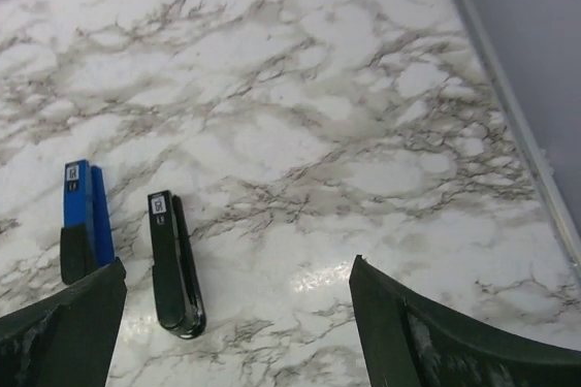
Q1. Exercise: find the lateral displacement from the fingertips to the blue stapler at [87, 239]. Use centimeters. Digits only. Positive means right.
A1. -15.5

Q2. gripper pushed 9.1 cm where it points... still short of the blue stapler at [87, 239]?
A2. Yes

